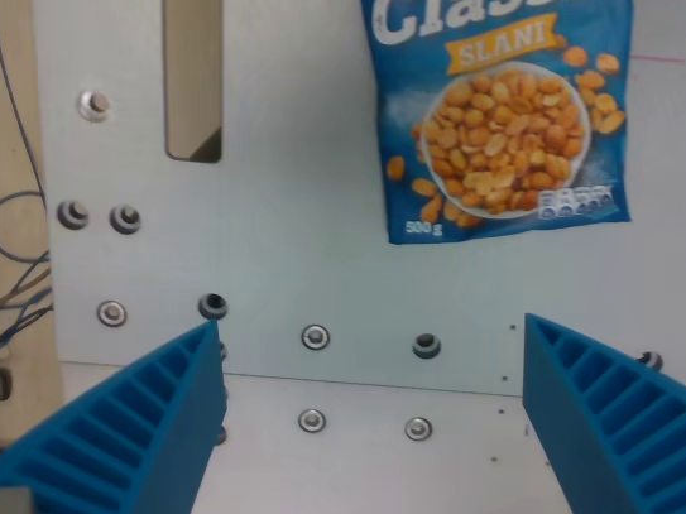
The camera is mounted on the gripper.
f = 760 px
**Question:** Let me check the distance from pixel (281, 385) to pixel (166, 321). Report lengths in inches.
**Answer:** 3.3

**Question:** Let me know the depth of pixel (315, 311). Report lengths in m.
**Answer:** 0.472

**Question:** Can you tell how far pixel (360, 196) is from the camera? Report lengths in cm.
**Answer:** 44.6

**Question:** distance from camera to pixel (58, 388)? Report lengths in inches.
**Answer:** 62.7

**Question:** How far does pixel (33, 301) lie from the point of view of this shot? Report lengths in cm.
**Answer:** 149.9

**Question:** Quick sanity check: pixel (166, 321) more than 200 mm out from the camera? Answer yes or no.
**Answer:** Yes.

